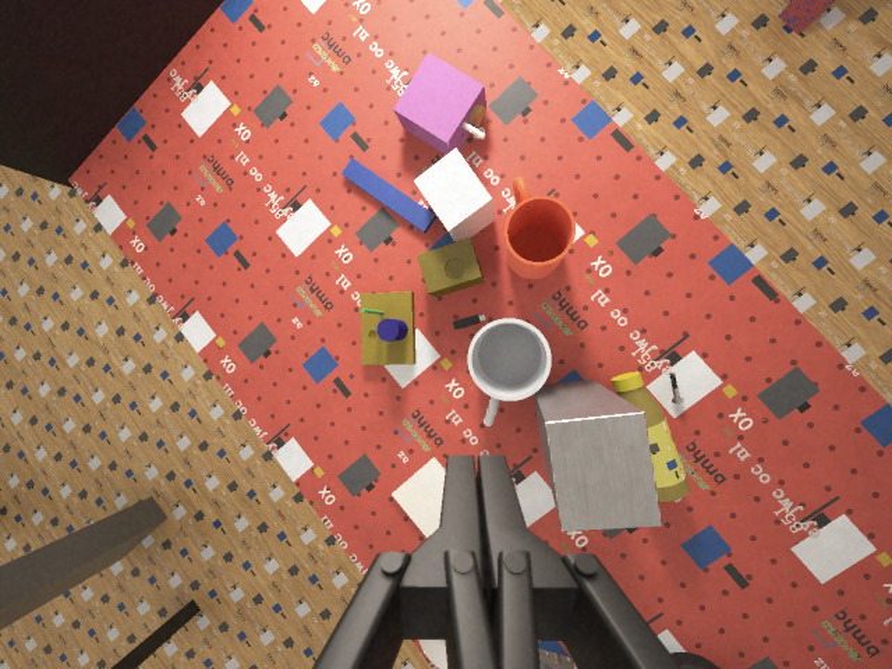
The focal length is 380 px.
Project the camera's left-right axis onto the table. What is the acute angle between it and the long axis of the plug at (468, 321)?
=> 16°.
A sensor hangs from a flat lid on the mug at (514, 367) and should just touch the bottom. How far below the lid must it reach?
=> 0.074 metres.
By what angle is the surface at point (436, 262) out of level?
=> 1°.
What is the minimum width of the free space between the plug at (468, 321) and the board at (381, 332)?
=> 0.050 metres.
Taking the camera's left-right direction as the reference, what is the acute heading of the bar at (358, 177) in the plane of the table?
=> 36°.
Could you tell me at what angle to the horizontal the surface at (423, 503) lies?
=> 0°.
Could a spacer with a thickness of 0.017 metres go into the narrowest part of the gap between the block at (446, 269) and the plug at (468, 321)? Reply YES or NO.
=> YES.
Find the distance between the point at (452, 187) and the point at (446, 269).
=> 0.087 metres.
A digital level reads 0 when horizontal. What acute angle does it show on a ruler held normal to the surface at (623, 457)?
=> 90°.
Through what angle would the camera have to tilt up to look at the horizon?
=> 80°.
